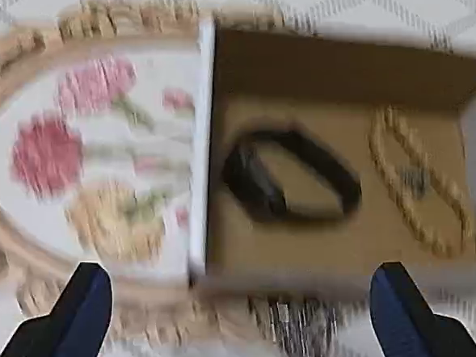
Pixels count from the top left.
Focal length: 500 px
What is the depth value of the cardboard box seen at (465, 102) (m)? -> 0.295 m
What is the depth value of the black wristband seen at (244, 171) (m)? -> 0.255 m
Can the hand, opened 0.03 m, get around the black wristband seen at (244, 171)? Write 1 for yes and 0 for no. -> 0
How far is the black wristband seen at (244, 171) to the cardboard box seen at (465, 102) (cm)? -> 15.3 cm
